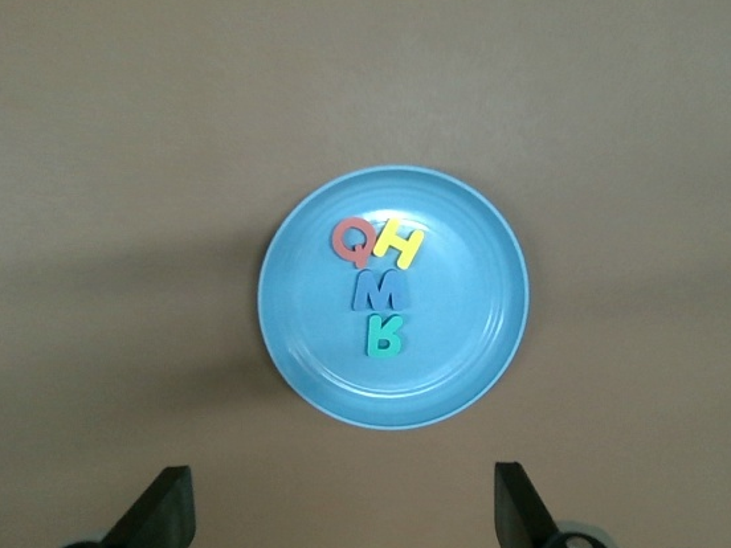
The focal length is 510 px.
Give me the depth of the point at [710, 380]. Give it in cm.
41.7 centimetres

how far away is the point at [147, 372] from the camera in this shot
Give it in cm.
39.8 centimetres

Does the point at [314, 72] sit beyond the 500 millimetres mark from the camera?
Nope

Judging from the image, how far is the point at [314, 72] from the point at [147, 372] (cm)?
25.9 centimetres

